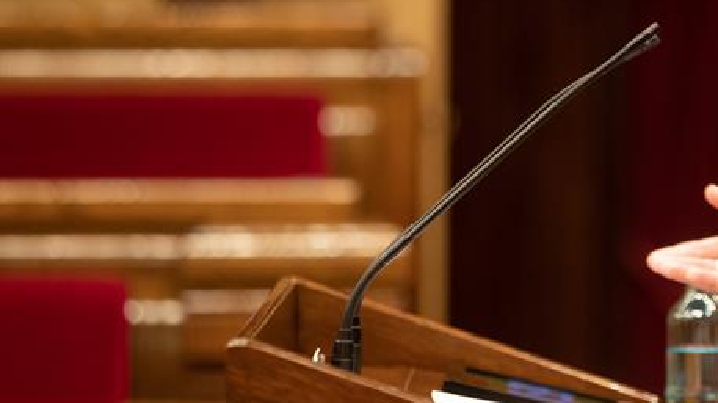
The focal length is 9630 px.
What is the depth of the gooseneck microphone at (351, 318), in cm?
689.6
